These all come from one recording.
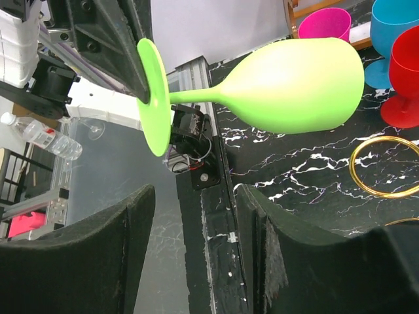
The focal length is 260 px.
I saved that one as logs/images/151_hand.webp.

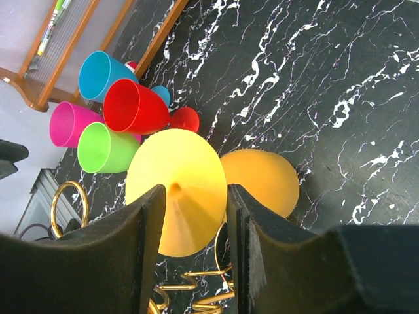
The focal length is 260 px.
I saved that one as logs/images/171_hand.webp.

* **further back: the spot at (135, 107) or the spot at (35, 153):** spot at (35, 153)
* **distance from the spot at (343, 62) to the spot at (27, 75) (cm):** 64.4
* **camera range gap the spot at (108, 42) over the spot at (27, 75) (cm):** 8.8
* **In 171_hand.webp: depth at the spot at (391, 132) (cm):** 35.7
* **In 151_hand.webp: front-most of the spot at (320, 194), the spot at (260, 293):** spot at (260, 293)
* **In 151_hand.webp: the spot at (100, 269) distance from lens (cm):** 7.6
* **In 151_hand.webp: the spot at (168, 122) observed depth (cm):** 14.9
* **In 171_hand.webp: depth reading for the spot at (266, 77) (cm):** 45.6
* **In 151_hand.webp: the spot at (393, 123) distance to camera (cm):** 47.9
